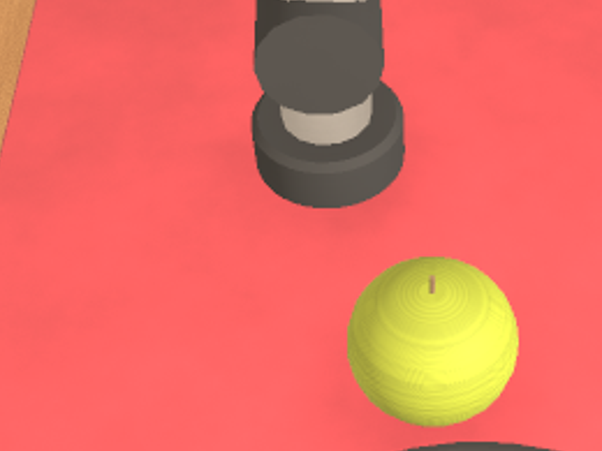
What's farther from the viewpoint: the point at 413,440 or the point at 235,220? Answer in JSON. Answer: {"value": "point at 235,220"}
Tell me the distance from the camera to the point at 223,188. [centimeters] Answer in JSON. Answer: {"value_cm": 70.0}
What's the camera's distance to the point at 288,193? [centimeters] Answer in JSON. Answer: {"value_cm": 68.0}
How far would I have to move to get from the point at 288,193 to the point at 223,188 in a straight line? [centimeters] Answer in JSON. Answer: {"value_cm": 4.2}
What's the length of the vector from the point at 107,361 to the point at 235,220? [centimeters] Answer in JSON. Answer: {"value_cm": 10.9}
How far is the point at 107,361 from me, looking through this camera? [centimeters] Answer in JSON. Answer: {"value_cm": 62.6}
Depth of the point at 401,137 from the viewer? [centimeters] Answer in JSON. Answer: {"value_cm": 68.0}
